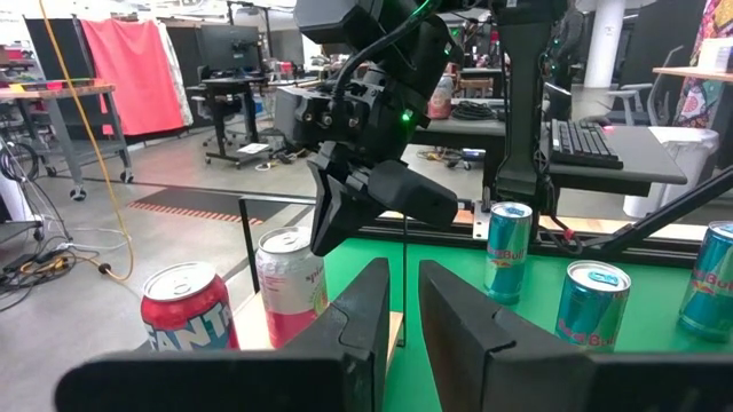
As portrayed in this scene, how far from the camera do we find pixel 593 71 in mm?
4306

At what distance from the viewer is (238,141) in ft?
15.106

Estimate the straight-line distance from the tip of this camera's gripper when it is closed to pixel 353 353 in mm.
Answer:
55

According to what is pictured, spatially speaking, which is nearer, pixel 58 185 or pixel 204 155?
pixel 58 185

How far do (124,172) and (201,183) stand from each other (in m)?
0.919

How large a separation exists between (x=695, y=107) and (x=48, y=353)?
4.738m

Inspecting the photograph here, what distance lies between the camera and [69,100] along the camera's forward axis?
345.9 centimetres

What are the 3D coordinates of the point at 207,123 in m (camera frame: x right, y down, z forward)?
(-2.518, -1.344, 5.741)

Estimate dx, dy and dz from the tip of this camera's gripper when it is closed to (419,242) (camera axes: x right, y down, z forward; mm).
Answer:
(82, 41, 579)

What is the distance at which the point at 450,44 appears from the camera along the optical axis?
0.943 ft

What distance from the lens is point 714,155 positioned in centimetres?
245.8

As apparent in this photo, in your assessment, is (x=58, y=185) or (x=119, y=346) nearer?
(x=119, y=346)

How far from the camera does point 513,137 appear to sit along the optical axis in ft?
1.863

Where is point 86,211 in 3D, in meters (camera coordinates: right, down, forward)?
(-2.424, 0.015, 3.140)

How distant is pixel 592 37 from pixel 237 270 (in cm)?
452.8

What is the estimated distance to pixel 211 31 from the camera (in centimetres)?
349.9

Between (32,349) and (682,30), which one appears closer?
(32,349)

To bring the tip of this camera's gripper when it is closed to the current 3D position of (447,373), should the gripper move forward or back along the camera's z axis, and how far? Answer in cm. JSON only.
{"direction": "back", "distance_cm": 3.1}

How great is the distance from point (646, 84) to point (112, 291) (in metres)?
4.637

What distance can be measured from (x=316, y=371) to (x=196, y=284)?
29.4 centimetres

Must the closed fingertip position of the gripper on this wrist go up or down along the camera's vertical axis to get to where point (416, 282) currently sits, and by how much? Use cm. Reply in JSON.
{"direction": "down", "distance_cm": 9.3}

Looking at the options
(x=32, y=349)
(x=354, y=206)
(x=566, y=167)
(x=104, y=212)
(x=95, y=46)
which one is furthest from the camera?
(x=95, y=46)

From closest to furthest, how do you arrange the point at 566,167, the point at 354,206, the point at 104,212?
1. the point at 354,206
2. the point at 566,167
3. the point at 104,212

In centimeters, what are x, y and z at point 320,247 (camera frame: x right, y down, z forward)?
(-4.2, 3.2, 31.5)

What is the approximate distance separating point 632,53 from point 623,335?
4353mm

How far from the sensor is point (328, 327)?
0.211ft

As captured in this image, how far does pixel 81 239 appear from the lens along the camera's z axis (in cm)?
264.4
